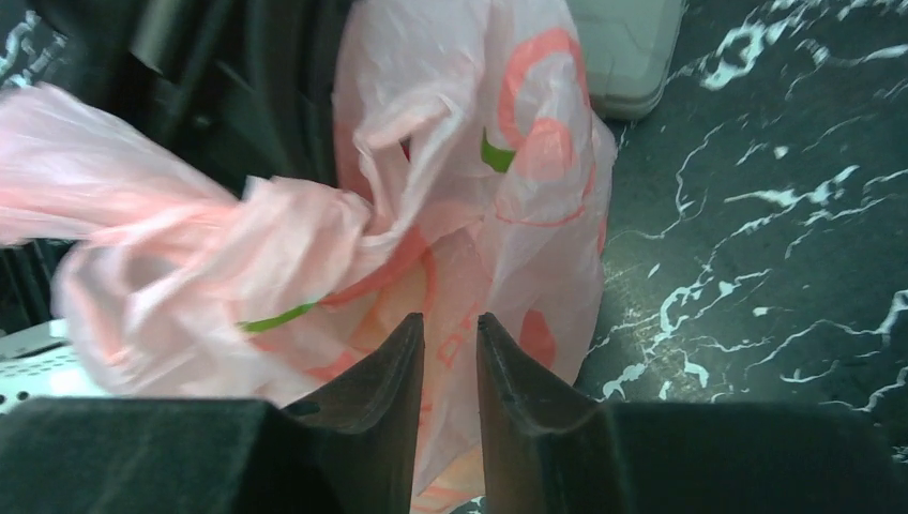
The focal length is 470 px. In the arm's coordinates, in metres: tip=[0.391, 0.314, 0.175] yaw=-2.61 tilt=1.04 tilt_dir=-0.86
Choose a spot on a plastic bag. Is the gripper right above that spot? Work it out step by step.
Plastic bag: pixel (228, 297)
Spot straight below the gripper: (509, 321)
Error right in the image ≈ -0.050 m
Error up in the image ≈ 0.006 m
Image right, in the arm's axes = (cos(yaw), sin(yaw)) = (cos(-2.61), sin(-2.61)) = (-0.862, -0.507)
Image up, in the arm's axes = (-sin(yaw), cos(yaw)) = (0.507, -0.862)
Move = error right × image right + error up × image up = -0.050 × (-0.862, -0.507) + 0.006 × (0.507, -0.862) = (0.046, 0.020) m
Target = tip + move = (0.391, 0.314) + (0.046, 0.020) = (0.437, 0.334) m
Distance to move = √(0.046² + 0.020²) = 0.050 m
Lined up (within 0.02 m)? 0.050 ≥ 0.02, so no
